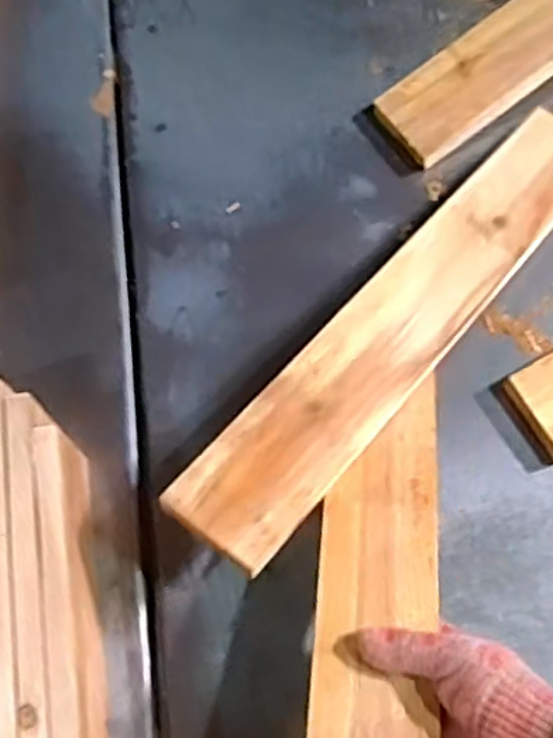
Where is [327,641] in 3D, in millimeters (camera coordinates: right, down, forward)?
(32, 171, 492)

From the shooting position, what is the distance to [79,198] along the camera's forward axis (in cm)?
76.5

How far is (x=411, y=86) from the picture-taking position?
785 mm

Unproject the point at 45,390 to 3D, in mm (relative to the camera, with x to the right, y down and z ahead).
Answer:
(-191, 20, 690)

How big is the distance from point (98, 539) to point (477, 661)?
1.035 ft

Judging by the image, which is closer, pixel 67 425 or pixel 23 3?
pixel 67 425

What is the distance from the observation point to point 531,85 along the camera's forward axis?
784 millimetres

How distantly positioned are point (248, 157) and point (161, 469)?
1.024 ft

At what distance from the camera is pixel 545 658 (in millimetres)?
587

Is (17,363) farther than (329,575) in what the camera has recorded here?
Yes

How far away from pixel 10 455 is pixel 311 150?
39.7 cm

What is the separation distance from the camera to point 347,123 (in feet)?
2.604

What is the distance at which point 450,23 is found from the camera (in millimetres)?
853

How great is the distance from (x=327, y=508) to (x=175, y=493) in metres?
0.106

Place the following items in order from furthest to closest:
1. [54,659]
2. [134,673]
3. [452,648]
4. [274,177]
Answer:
[274,177] → [134,673] → [54,659] → [452,648]

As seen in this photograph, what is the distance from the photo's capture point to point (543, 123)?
0.772m

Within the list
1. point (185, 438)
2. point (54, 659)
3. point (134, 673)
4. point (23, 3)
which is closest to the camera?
point (54, 659)

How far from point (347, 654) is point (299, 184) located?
44.5 cm

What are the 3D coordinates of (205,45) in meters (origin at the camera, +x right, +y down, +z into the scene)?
(-0.068, -0.313, 0.837)

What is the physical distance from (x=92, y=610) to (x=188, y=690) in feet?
0.298

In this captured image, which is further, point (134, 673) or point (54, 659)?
point (134, 673)

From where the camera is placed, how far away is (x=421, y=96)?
776 mm

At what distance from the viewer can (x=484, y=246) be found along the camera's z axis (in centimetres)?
67.9
